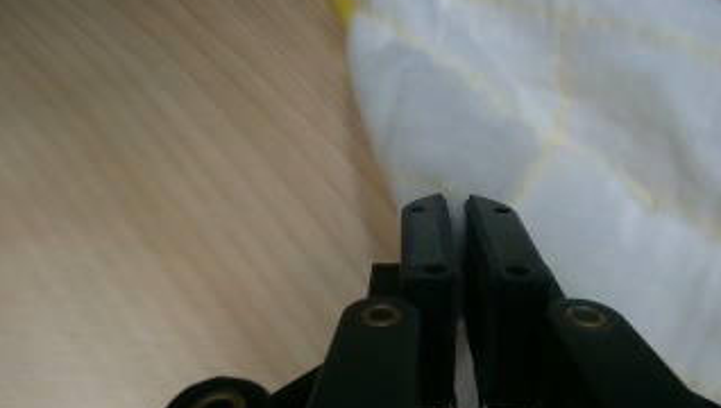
I'm trying to tell which is farther from the camera, the spot at 434,400 or the spot at 134,28.
(1) the spot at 134,28 (2) the spot at 434,400
1
Quick check: how far is the spot at 604,51 from the spot at 529,130?
(1) 0.01m (2) 0.03m
2
Quick one: the spot at 196,150 nearer the lens than the spot at 604,51?
(1) Yes (2) No
2
Along the viewing direction, how far away is the spot at 529,130?
(1) 0.12m (2) 0.06m
1
Estimate depth: the spot at 395,259.
(1) 0.08m (2) 0.12m (3) 0.21m
2
How far into the scene is the spot at 64,193, counting from the camera?
(1) 0.20m (2) 0.13m (3) 0.31m (4) 0.48m
2
